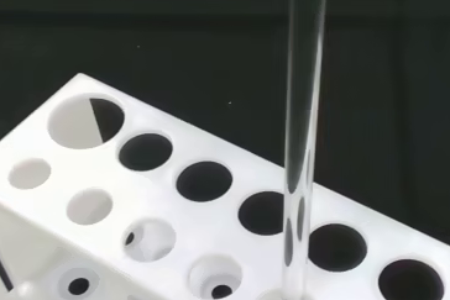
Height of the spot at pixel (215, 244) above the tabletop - 9.0 centimetres
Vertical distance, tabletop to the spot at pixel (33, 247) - 3.3 centimetres
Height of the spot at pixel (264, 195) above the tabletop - 8.6 centimetres
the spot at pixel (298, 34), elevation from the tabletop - 19.9 centimetres
